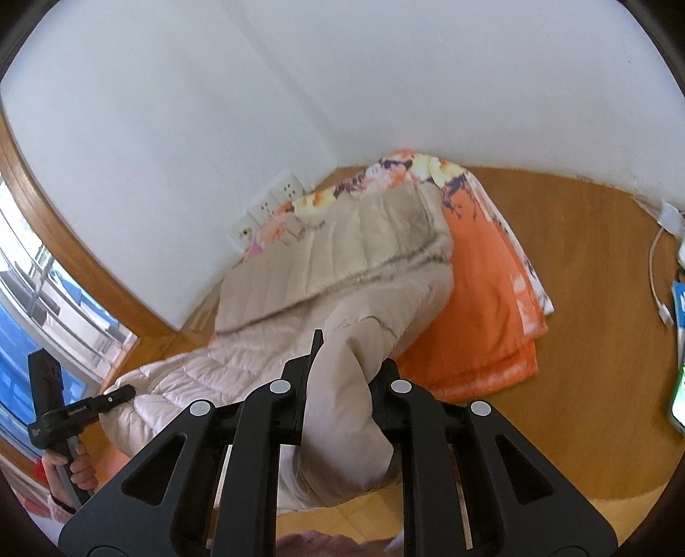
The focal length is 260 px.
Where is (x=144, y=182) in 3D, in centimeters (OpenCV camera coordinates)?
(-51.6, -25.7, 52.8)

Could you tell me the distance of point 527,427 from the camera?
0.553ft

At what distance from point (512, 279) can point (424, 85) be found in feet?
1.227

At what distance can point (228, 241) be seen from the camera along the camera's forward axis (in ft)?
2.371

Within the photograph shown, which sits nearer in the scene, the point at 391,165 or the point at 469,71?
the point at 469,71

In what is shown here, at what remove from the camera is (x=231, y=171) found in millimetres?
651

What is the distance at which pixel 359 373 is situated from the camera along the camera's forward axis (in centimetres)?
8.4

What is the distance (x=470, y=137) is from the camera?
0.403 metres

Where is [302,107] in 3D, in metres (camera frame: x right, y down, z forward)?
(-0.103, -0.503, 0.650)

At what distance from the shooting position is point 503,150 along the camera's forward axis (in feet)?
1.207

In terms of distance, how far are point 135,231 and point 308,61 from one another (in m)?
0.631

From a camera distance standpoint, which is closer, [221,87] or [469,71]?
[469,71]

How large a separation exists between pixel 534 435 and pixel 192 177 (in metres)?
0.837

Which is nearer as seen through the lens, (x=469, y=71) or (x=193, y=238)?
(x=469, y=71)

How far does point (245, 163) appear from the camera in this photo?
0.661 metres

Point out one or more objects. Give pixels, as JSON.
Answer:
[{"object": "white cable", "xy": [665, 314]}, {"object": "blanket", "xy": [483, 300]}, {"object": "window", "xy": [30, 325]}, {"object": "phone", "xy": [678, 398]}]

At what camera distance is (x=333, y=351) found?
90 millimetres

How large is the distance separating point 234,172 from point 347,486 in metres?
0.753
